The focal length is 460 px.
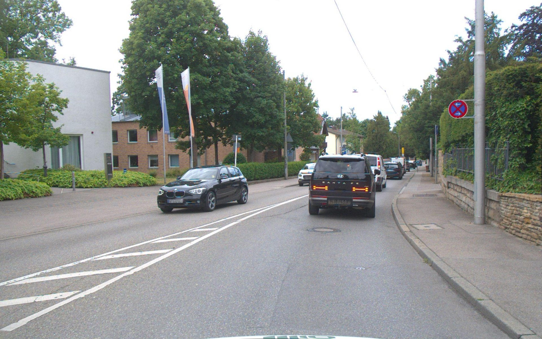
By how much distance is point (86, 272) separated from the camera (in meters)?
6.45

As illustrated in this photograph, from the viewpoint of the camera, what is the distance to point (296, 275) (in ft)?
21.2

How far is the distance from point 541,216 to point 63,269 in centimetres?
773

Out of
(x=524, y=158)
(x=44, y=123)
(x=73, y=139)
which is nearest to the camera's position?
(x=524, y=158)

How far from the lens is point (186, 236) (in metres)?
9.41

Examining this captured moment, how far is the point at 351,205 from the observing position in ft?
39.4

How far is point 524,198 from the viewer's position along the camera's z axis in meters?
8.52

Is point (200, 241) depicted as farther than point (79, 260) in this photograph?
Yes

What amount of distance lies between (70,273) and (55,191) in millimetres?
17545

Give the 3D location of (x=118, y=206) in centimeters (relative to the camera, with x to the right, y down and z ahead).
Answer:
(-594, 143, 1721)

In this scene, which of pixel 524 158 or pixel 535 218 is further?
pixel 524 158

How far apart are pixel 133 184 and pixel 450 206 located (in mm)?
17577

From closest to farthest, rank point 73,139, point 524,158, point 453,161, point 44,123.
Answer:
point 524,158 → point 453,161 → point 44,123 → point 73,139

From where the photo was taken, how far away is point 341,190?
12.1m

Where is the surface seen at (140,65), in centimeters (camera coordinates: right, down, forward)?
(-951, -683, 3213)

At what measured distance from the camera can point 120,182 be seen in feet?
80.8

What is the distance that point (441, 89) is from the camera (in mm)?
36288

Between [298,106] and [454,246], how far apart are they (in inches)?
1648

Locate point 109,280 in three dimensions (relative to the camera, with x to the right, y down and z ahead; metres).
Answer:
(-2.18, 1.43, 6.00)

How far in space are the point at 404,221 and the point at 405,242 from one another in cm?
237

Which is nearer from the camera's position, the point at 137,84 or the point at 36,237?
the point at 36,237

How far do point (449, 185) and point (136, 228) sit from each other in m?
10.7

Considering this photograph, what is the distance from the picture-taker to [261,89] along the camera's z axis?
3595 centimetres
